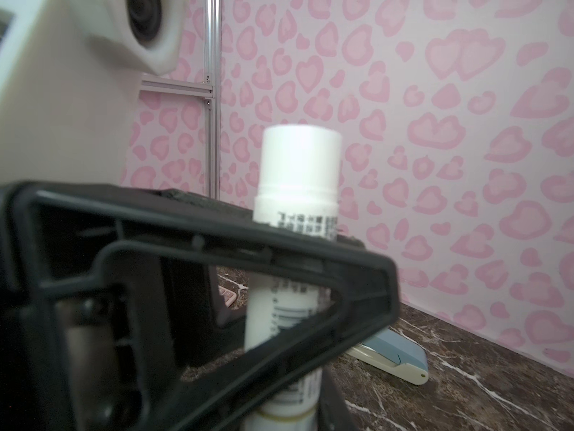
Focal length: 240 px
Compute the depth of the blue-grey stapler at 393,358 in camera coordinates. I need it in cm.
approx. 41.9 centimetres
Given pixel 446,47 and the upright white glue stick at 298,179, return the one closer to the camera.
the upright white glue stick at 298,179
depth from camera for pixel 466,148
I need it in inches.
approx. 19.6 inches
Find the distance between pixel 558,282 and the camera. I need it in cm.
approx. 48.2 centimetres
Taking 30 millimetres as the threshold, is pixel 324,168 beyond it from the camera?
yep
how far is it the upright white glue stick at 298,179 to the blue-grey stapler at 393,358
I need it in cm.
approx. 46.4 centimetres
